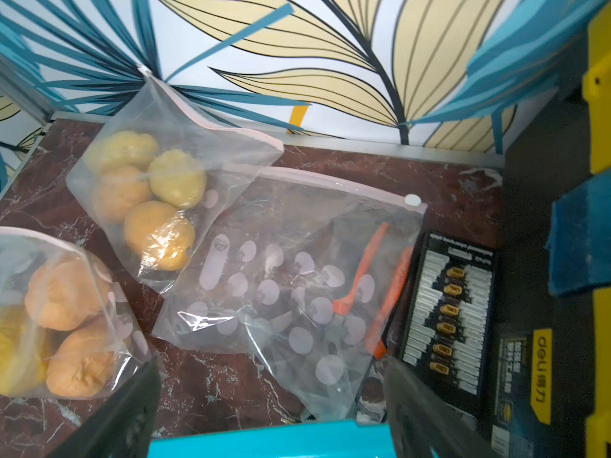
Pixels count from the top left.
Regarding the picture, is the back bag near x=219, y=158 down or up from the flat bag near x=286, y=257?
up
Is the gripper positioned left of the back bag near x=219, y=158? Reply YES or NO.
NO.
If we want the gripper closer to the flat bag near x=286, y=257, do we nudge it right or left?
right
